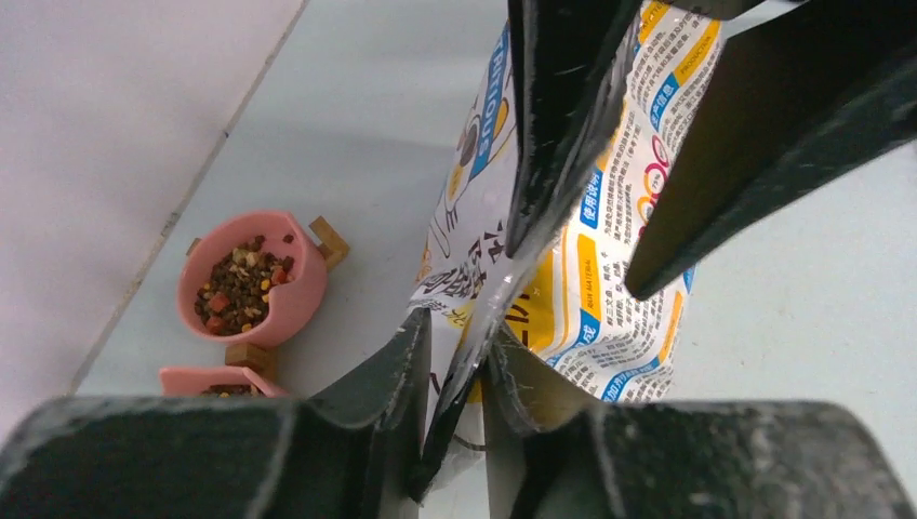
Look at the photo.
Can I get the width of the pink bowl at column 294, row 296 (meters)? about 0.12 m
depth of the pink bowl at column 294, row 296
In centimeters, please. about 39 cm
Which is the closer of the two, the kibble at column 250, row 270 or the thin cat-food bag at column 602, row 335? the thin cat-food bag
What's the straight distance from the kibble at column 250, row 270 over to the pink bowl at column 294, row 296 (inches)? about 3 in
